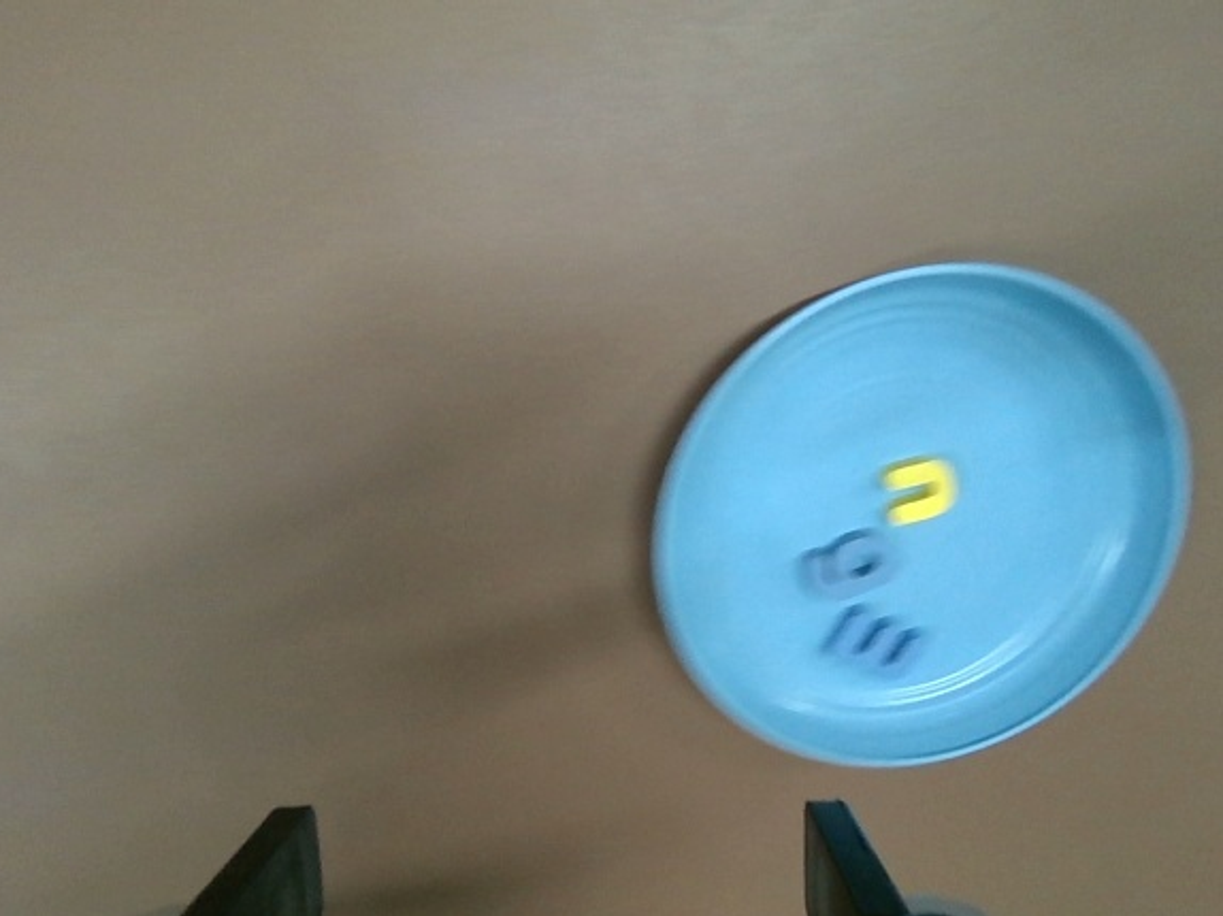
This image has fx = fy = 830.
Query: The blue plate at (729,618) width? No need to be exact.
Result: 20cm
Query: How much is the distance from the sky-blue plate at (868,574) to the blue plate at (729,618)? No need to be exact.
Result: 6cm
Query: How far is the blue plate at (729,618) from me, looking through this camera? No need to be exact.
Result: 33cm
